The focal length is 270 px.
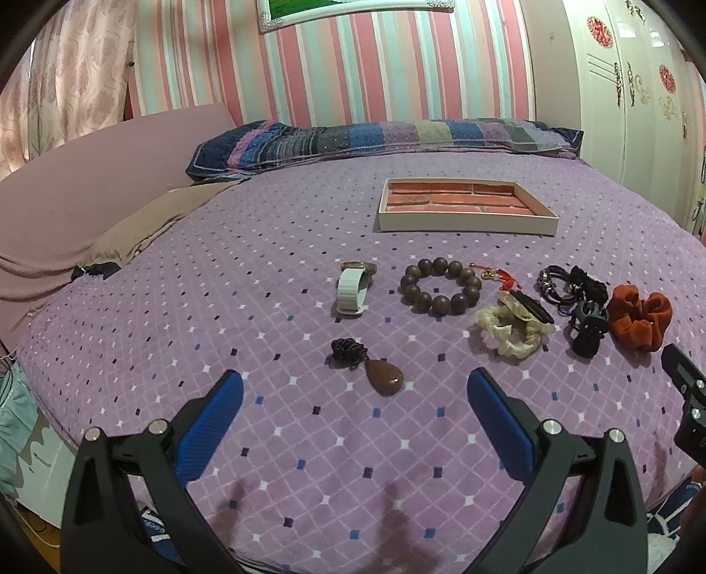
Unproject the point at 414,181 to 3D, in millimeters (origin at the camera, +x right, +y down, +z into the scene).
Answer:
(147, -263, 610)

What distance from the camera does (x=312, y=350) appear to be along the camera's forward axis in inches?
10.22

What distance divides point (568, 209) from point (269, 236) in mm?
686

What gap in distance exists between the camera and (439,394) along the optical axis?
204 millimetres

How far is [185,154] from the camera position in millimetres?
1213

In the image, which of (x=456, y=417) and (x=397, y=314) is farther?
(x=397, y=314)

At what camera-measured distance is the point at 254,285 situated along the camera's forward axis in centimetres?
36.5

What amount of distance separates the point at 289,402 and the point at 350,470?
82mm

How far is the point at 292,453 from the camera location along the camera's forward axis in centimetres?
18.3

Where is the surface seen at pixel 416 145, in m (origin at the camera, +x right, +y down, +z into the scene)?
(0.292, -0.668, 1.114)

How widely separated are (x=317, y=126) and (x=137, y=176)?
4.147 feet

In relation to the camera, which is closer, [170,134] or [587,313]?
[587,313]

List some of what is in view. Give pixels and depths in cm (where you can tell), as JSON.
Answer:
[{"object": "purple bedspread", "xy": [221, 283], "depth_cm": 38.4}, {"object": "wooden bead bracelet", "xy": [440, 285]}, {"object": "rust-orange scrunchie", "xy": [640, 322]}, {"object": "small red charm", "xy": [503, 279], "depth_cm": 29.8}, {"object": "white-strapped watch", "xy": [354, 289], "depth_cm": 27.4}, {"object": "brown teardrop pendant", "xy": [385, 376], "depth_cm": 21.9}]

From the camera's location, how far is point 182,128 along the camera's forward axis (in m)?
1.179

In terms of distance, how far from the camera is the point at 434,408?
0.642ft

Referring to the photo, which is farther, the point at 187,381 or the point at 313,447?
the point at 187,381

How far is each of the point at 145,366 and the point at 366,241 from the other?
372 mm

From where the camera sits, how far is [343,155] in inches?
46.15
